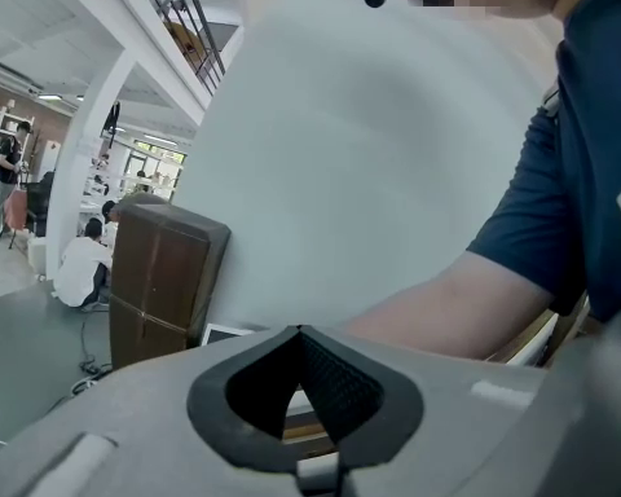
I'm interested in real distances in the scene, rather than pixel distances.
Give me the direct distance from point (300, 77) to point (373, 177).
About 28.0 cm, straight-line.

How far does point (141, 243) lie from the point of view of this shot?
Its depth is about 21.3 cm.

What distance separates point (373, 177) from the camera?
That's 40.8 cm.

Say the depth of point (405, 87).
Roughly 38.6 cm.

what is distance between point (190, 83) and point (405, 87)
About 288.9 cm apart.

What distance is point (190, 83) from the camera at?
Somewhere near 179.8 cm.

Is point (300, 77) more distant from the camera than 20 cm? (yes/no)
Yes.

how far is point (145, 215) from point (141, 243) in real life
I get 3.9 cm.

